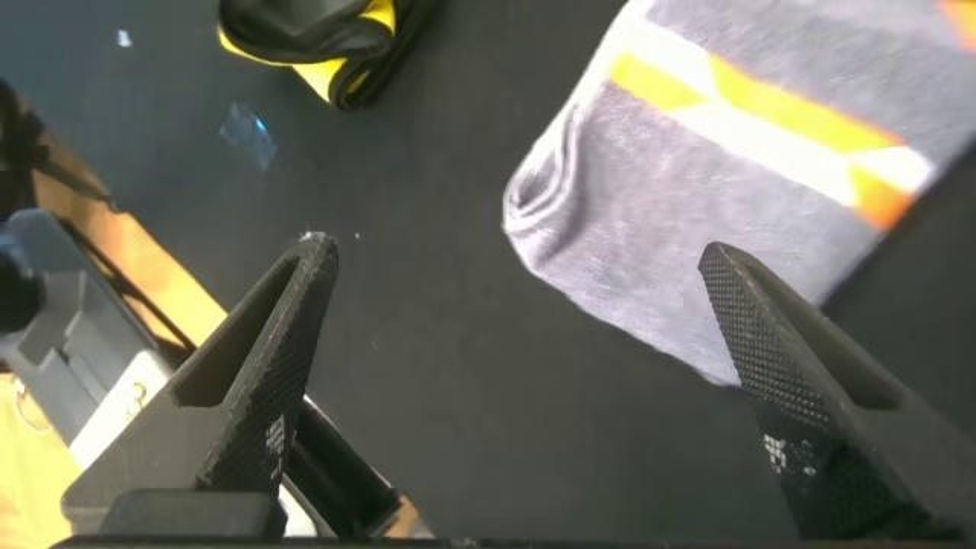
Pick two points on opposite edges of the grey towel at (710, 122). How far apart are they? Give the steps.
Real size ≈ 16.3 cm
Edge pixels: (598, 48), (881, 237)
Size in the image = sqrt((881 - 598)^2 + (237 - 48)^2) = 340 px
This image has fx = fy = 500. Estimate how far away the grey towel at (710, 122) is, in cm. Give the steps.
Depth = focal length * real size / size in the image = 500 * 16.3 / 340 = 24.0 cm
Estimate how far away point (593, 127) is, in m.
0.258
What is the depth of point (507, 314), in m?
0.337
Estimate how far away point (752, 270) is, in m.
0.111
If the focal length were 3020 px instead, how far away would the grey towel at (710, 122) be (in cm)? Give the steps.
Depth = focal length * real size / size in the image = 3020 * 16.3 / 340 = 144.8 cm
